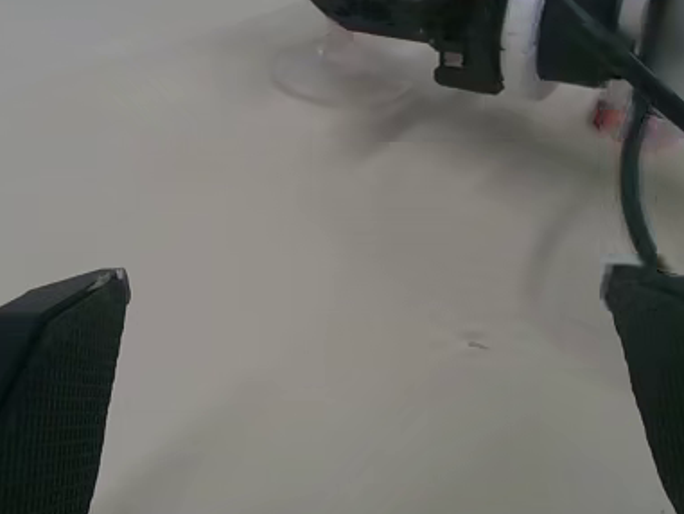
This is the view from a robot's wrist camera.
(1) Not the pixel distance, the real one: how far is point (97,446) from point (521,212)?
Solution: 8.5 inches
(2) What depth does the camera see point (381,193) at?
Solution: 10.8 inches
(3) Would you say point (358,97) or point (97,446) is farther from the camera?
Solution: point (358,97)
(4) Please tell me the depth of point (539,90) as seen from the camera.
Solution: 10.9 inches
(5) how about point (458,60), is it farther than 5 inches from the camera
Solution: yes
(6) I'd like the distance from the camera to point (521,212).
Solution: 10.8 inches
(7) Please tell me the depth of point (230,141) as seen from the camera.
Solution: 11.5 inches
